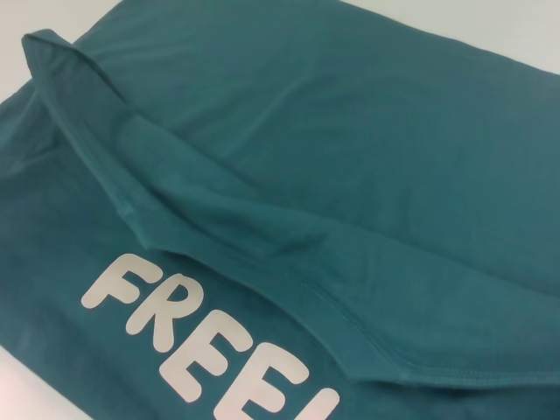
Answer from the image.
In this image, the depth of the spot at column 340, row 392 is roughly 30.4 cm.
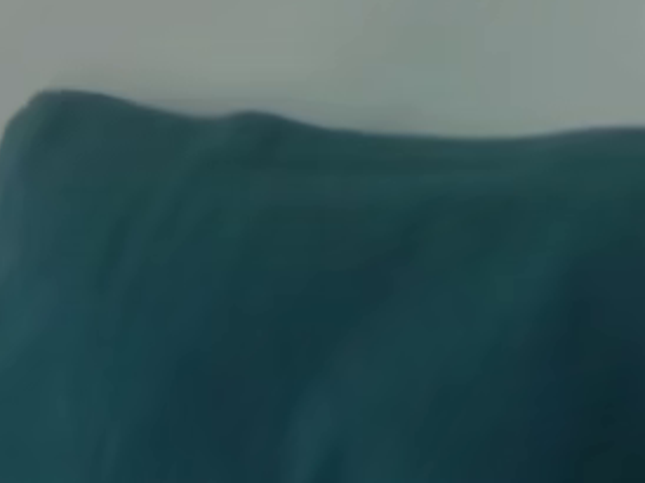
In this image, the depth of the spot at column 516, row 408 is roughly 29.7 cm.
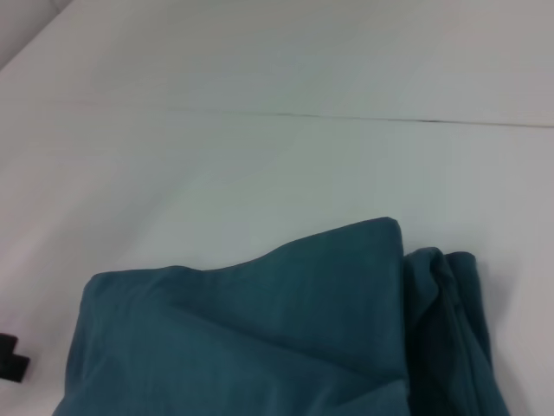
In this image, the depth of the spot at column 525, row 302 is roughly 28.8 cm.
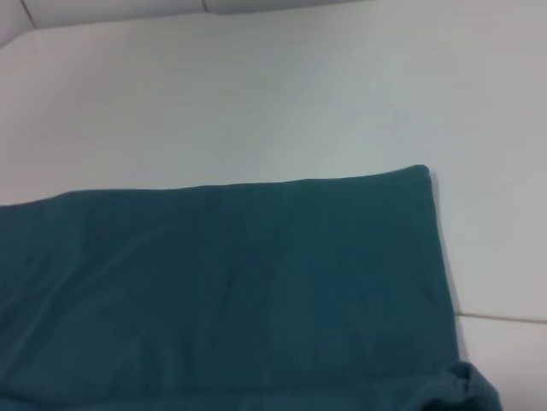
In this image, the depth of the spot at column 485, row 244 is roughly 37.9 cm.
